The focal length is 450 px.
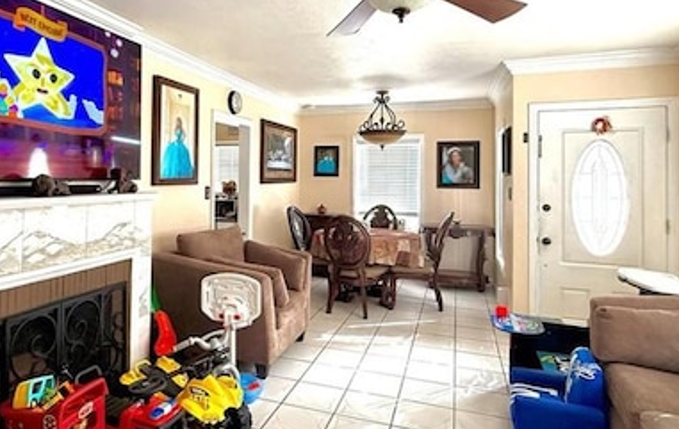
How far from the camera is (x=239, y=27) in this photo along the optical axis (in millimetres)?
2909

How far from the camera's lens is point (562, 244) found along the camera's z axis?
165 inches

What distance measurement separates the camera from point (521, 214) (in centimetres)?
423

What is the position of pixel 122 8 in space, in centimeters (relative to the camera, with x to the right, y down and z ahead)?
(-133, -126, 248)

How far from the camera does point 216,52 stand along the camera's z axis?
138 inches

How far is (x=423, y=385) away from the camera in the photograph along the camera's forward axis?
3146 mm

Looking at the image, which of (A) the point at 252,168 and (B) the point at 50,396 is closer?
(B) the point at 50,396

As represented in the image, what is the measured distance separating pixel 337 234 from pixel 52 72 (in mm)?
2951

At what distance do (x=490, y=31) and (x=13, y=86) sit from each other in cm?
297

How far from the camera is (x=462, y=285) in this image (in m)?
5.87

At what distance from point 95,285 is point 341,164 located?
449 cm

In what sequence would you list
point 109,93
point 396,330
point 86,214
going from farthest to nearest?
1. point 396,330
2. point 109,93
3. point 86,214

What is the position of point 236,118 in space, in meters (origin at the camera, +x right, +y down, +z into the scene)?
(-1.12, -1.03, 4.60)

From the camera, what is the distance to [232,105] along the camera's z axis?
175 inches

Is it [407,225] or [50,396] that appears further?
[407,225]

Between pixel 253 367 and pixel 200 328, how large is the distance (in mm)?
466

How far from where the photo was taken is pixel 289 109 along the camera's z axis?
20.1 ft

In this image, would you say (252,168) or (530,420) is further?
(252,168)

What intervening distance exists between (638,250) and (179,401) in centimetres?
376

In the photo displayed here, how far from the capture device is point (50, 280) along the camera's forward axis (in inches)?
81.1

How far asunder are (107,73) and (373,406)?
8.62 ft

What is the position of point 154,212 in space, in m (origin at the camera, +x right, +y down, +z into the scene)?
(-1.47, -0.02, 3.39)

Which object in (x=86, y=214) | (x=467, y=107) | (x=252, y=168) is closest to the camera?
(x=86, y=214)
